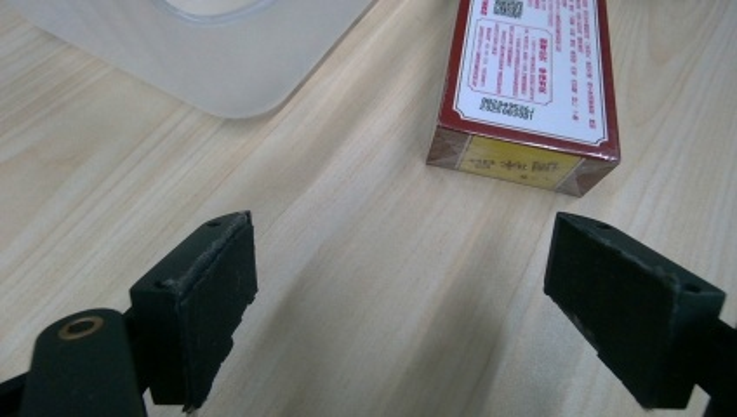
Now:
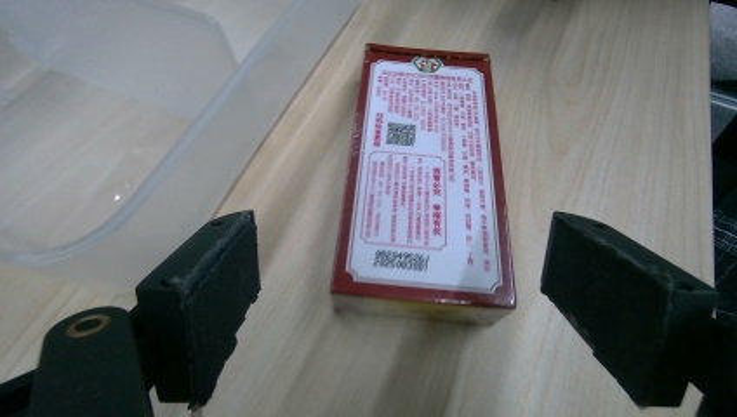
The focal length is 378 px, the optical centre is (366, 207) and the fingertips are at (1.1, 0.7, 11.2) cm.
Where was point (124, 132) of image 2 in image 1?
out of view
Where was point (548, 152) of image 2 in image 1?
[647, 58]
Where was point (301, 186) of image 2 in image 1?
[396, 59]
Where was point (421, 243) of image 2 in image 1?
[527, 97]
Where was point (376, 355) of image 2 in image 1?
[464, 206]
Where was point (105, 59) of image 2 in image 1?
out of view
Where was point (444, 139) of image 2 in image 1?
[551, 16]
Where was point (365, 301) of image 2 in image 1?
[468, 141]
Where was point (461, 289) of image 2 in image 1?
[565, 139]
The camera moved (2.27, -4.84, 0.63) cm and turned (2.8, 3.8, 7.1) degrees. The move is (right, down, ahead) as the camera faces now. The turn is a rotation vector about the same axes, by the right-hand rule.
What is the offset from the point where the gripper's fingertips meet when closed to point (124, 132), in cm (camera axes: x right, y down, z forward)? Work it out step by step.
Same point in image 1: out of view, so can't triangulate
Depth by eye: about 17.2 cm
Right of the camera: about -11.2 cm
Down from the camera: about -3.4 cm
Offset = (right, down, depth) - fingertips = (-11.2, -3.4, 17.2) - (1.1, 0.7, 11.2) = (-12.3, -4.1, 6.0) cm
Would closing now pinch that exact spot? no
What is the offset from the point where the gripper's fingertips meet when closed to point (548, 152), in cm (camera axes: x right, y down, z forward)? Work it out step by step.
Same point in image 1: (647, 58)
Lens distortion: small
With the camera's turn undone = (647, 58) rotated by (-2.8, -3.8, -7.1) degrees = (587, 55)
Parallax in y = 55 - 152 = -97 px
Pixels from centre = 55 - 207 = -152 px
Depth = (focal length * move down - pixels from centre * move ahead) / parallax = (378 * (-4.84) - (-152) * 0.63) / (-97) = (-1829.52 - (-95.76)) / (-97) = -1733.76 / (-97) = 17.9 cm
Right of the camera = (x - centre x) * depth / focal length = (548 - 366) * 17.9 / 378 = 8.6 cm
Down from the camera = (y - centre y) * depth / focal length = (152 - 207) * 17.9 / 378 = -2.6 cm
Offset = (right, down, depth) - fingertips = (8.6, -2.6, 17.9) - (1.1, 0.7, 11.2) = (7.5, -3.3, 6.7) cm
Would closing now pinch that exact spot? no
